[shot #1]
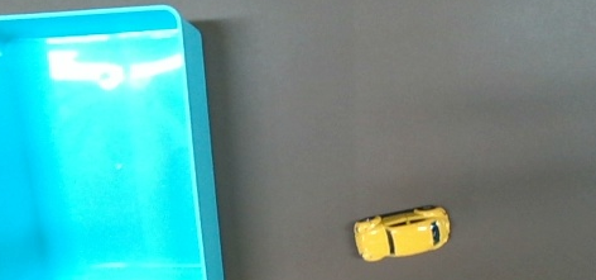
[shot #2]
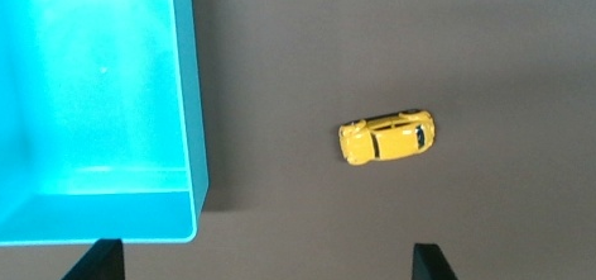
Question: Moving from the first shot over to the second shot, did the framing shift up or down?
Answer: down

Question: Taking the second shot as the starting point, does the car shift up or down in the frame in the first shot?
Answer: down

